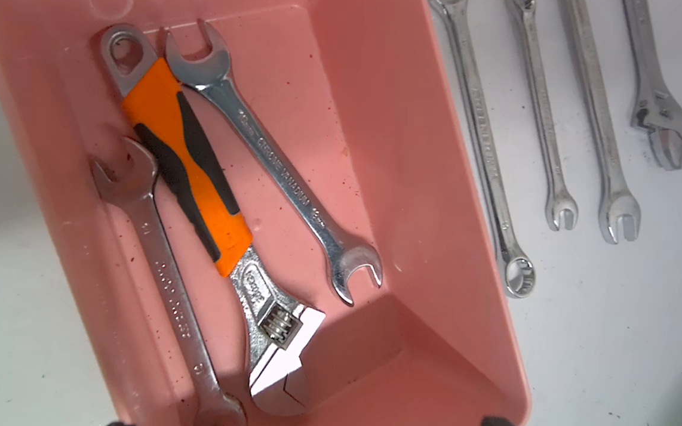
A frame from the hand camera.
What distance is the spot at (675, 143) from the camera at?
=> About 39.3 centimetres
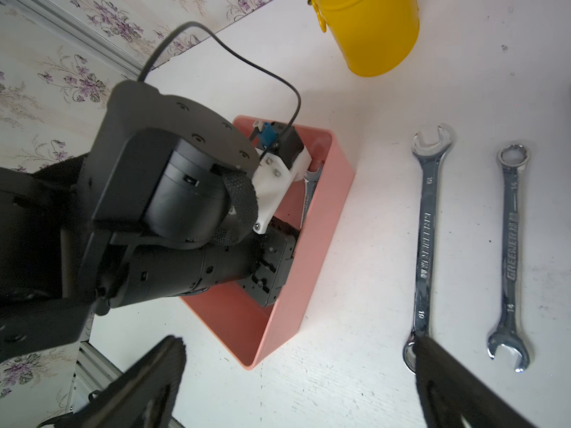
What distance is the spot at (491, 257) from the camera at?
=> About 21.3 centimetres
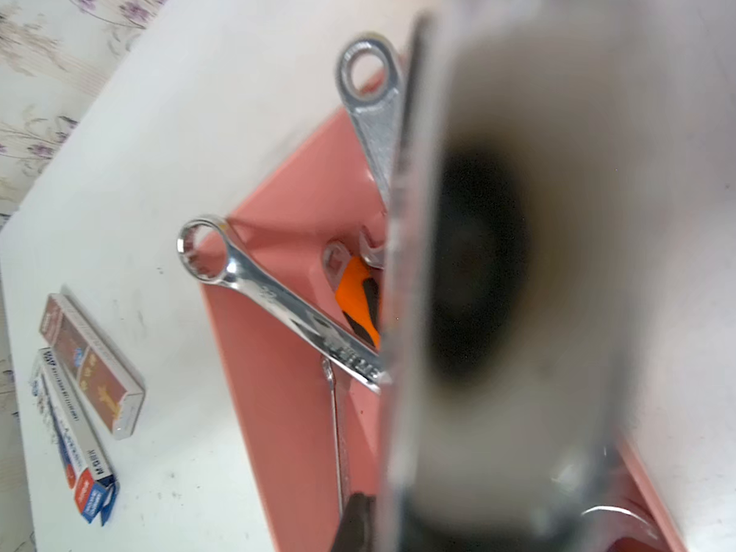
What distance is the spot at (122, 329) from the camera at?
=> About 41.4 centimetres
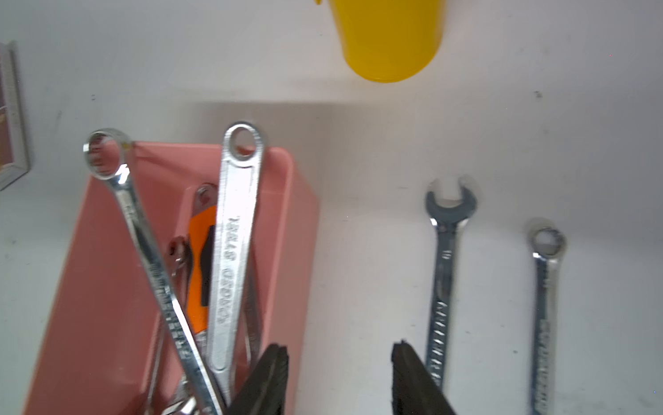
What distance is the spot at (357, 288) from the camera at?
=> About 24.0 centimetres
